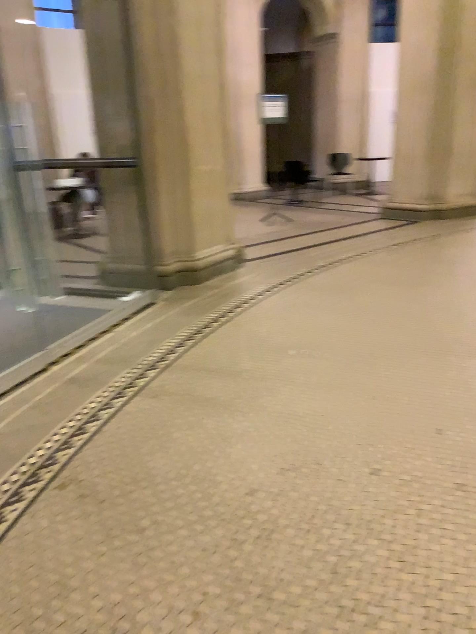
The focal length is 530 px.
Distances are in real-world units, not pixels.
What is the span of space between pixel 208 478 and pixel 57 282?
323cm

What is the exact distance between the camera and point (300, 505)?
77.0 inches

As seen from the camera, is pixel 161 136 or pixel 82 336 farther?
pixel 161 136

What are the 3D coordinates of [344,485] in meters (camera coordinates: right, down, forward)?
(0.42, 0.69, 2.06)

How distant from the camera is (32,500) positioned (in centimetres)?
204

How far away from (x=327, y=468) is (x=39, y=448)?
1278 millimetres

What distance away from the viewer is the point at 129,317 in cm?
403

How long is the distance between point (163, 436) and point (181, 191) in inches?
116

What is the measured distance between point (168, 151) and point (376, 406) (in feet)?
10.1

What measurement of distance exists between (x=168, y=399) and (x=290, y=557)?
1.23 metres

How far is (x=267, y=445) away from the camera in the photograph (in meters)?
2.34

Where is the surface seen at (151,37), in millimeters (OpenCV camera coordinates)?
(-706, -2249, 4332)

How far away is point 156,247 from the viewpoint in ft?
15.8

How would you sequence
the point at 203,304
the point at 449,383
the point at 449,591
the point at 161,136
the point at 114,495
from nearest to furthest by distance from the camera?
1. the point at 449,591
2. the point at 114,495
3. the point at 449,383
4. the point at 203,304
5. the point at 161,136

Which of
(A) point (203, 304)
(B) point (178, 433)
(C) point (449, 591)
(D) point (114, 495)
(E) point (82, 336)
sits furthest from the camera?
(A) point (203, 304)

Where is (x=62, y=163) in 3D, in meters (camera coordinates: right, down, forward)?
(-1.47, -1.23, 4.41)

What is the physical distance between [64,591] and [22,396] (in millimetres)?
1452

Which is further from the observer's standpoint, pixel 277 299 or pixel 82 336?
pixel 277 299

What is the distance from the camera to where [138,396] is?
282 centimetres

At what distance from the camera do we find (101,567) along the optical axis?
5.62 feet

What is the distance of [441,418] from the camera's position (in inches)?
98.2

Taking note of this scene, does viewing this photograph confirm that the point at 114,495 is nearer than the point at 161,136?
Yes

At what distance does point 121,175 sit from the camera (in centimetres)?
466
